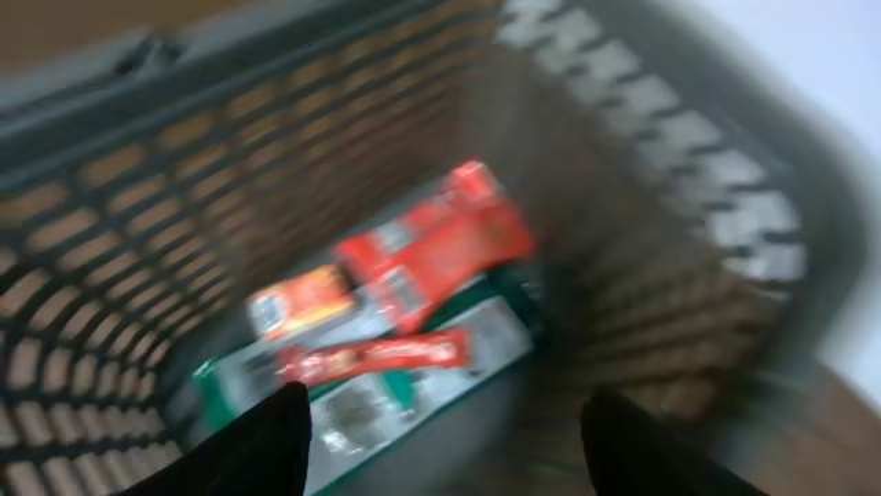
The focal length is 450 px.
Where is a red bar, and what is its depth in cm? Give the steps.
Pixel: (373, 360)
Edges: (276, 370), (472, 347)
Span in pixels = √((472 − 276)² + (370 − 347)²) = 197 px
Actual span ≈ 16.7 cm
Distance = focal length × actual span / span in pixels = 450 × 16.7 / 197 = 38.1 cm
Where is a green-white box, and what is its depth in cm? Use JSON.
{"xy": [481, 346], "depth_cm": 41.0}
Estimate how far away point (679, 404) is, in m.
0.228
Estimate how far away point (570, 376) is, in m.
0.376
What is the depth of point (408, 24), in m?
0.284
